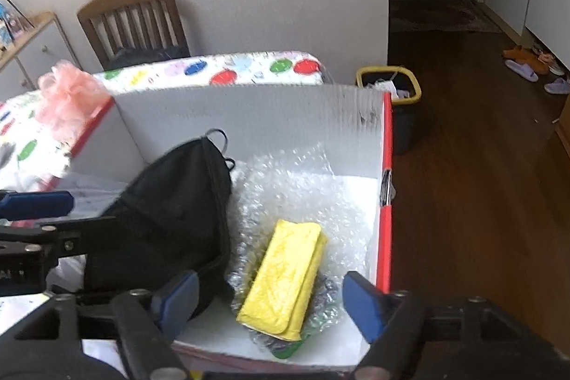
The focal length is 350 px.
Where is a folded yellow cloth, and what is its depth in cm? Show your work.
Position in the image: (286, 278)
Opposite edges: (256, 270), (314, 285)
Span in pixels = √((314 − 256)² + (285 − 270)²) = 60 px
True span ≈ 4.1 cm
Depth = focal length × true span ÷ span in pixels = 350 × 4.1 ÷ 60 = 23.9 cm
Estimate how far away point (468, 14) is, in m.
2.087
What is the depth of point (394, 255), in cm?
106.3
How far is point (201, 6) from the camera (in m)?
1.109
